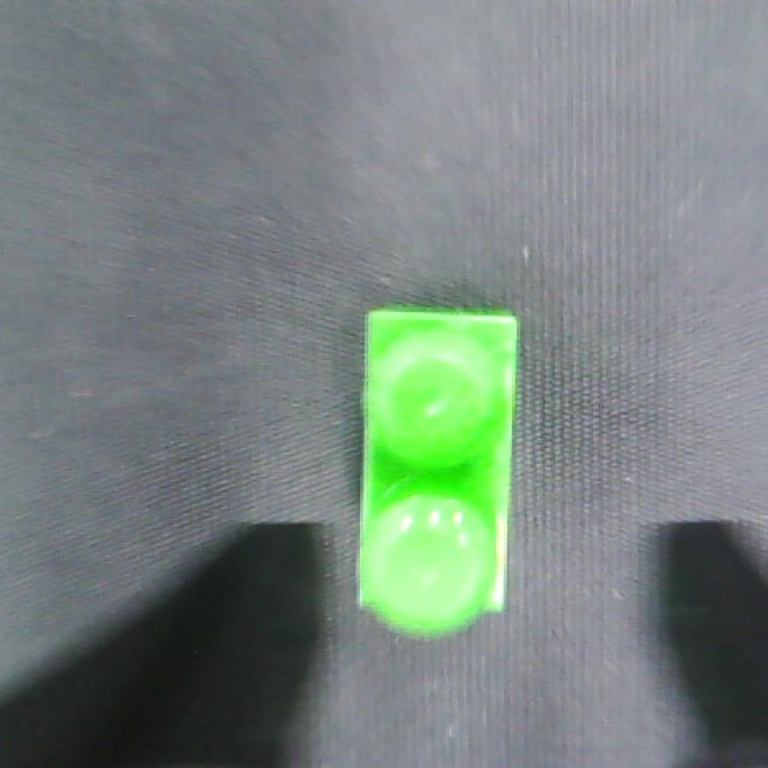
Query: Measure the width of the green block from the image.
Result: 3.0 cm
Query: how big is the green block lengthwise
Result: 6.5 cm
Query: I want to know how far the green block is from the camera.
Result: 15.5 cm
